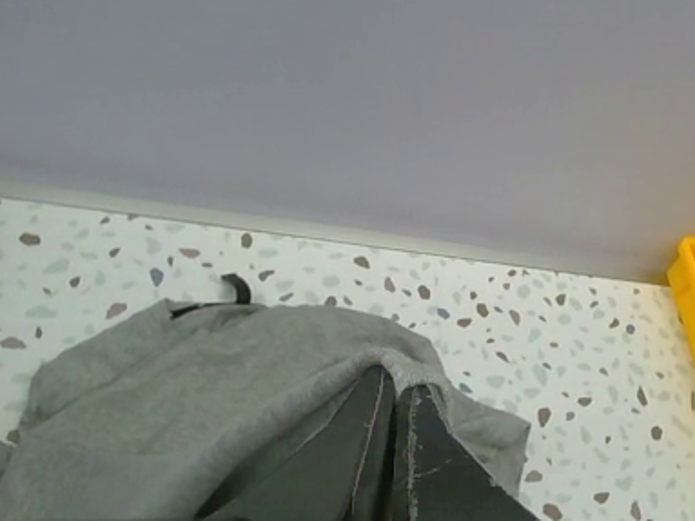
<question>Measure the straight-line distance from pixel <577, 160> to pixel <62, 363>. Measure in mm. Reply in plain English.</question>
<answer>That's roughly 553 millimeters.</answer>
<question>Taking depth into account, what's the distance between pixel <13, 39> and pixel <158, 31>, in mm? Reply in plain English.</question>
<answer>About 123 millimeters.</answer>
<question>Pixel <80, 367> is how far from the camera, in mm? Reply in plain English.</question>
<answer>Looks like 664 millimeters.</answer>
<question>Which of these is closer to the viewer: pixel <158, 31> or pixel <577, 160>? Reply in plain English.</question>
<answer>The closer one is pixel <158, 31>.</answer>
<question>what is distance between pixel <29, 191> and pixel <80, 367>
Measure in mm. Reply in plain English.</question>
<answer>It comes to 209 millimeters.</answer>
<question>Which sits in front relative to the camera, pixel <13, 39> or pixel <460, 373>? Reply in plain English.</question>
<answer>The closer one is pixel <13, 39>.</answer>
